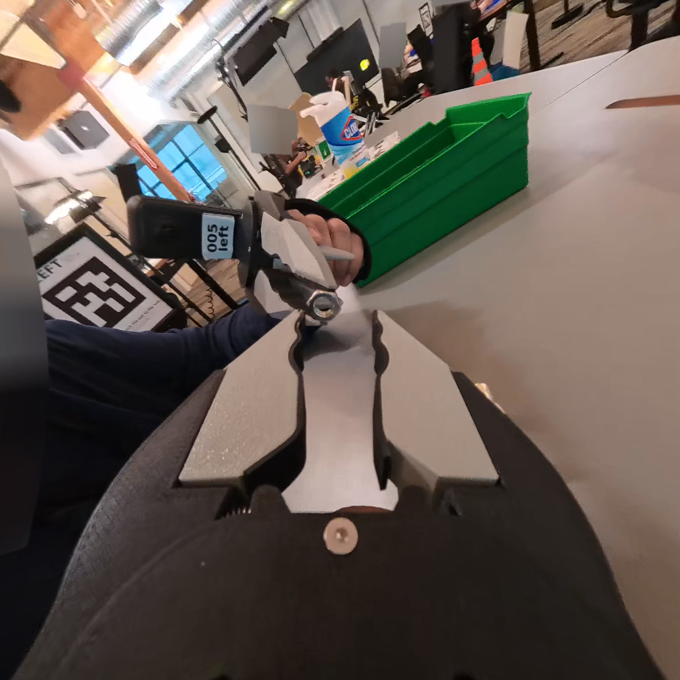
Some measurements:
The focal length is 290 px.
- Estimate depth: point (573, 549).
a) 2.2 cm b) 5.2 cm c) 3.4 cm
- b
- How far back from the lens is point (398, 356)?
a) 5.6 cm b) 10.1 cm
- b
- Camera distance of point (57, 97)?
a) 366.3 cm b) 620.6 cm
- a
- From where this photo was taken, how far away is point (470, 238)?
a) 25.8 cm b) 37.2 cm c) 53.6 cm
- b
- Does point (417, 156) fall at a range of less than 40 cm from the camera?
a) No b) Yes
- a
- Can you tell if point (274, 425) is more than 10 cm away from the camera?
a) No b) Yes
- a
